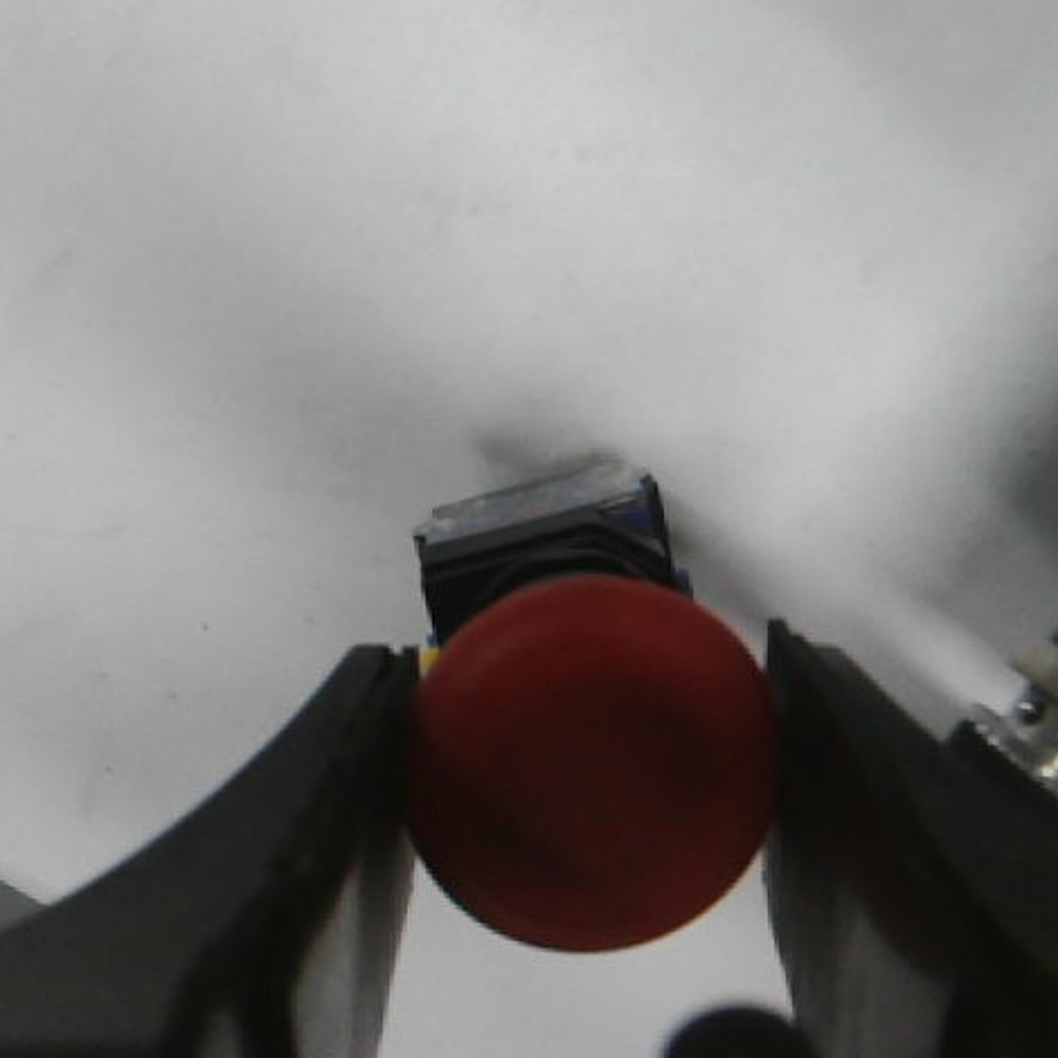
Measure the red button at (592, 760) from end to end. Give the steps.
Physical size ≈ 3.8 cm
Edge pixels: (592, 577), (592, 948)
Apparent size = 948 - 577 = 371 px
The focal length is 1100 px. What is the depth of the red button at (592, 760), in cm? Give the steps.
Distance from the camera = focal length * physical size / apparent size = 1100 * 3.8 / 371 = 11.3 cm
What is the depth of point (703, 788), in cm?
11.5
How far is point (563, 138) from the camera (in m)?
0.182
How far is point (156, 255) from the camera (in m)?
0.179
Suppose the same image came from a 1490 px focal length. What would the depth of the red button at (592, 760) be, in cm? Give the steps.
Distance from the camera = focal length * physical size / apparent size = 1490 * 3.8 / 371 = 15.3 cm
